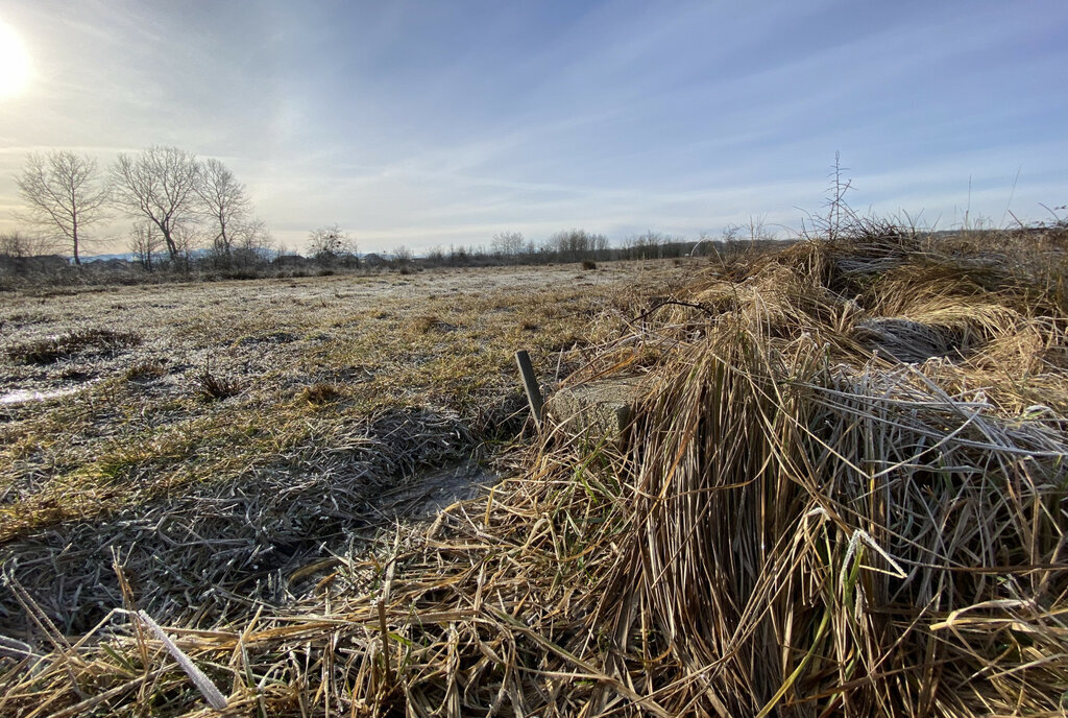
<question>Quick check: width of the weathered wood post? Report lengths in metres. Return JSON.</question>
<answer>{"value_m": 0.05}</answer>
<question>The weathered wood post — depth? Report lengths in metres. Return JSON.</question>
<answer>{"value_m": 2.15}</answer>
